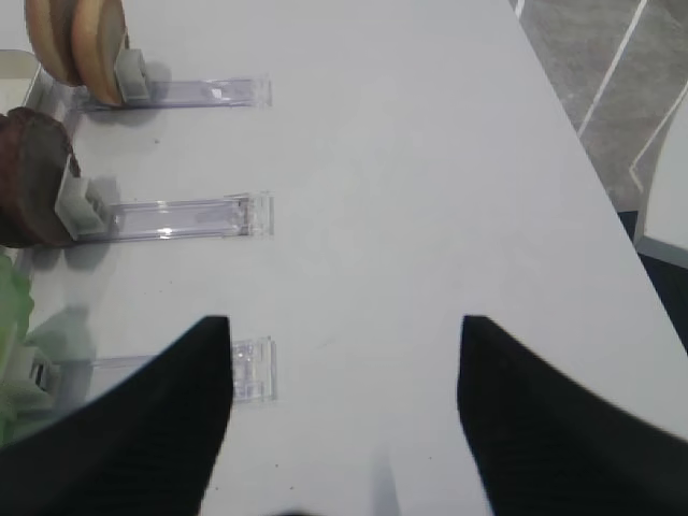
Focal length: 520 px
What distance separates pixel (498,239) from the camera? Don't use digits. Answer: three hundred eighty-nine millimetres
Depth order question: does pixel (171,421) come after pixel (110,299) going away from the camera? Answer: no
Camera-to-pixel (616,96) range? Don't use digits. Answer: one thousand seven hundred eighty-five millimetres
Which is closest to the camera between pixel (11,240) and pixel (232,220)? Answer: pixel (11,240)
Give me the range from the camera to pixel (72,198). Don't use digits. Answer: three hundred twenty-nine millimetres
